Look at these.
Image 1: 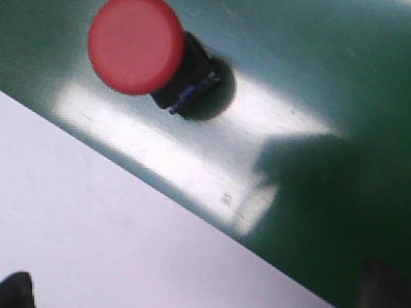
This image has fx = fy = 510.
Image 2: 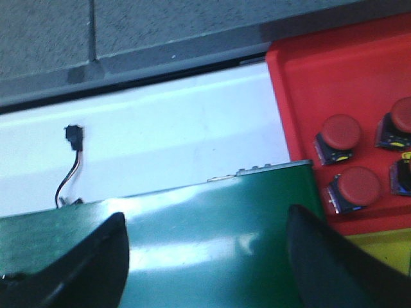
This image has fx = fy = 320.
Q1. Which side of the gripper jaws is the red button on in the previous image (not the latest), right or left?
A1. Left

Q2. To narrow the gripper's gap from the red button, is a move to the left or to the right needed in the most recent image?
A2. Right

